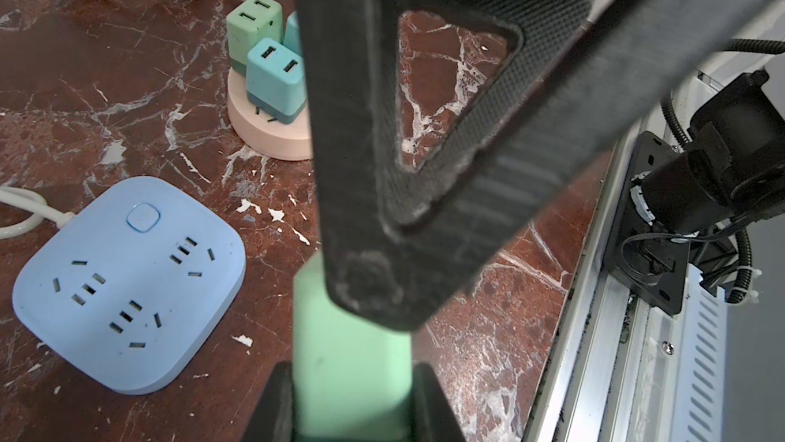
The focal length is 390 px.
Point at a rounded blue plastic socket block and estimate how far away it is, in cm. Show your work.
Pixel: (124, 293)
Opposite edges: (63, 228), (206, 338)
Apparent size = sqrt((206 - 63)^2 + (338 - 228)^2) = 180 px
True size ≈ 10.2 cm
Distance from the camera = focal length * true size / apparent size = 390 * 10.2 / 180 = 22.1 cm
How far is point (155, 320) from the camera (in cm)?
21.0
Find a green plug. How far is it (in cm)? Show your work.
Pixel: (351, 358)
Opposite edges: (292, 375), (411, 374)
Apparent size = sqrt((411 - 292)^2 + (375 - 374)^2) = 119 px
True size ≈ 2.5 cm
Distance from the camera = focal length * true size / apparent size = 390 * 2.5 / 119 = 8.2 cm
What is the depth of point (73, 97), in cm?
29.6
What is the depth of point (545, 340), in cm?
29.8
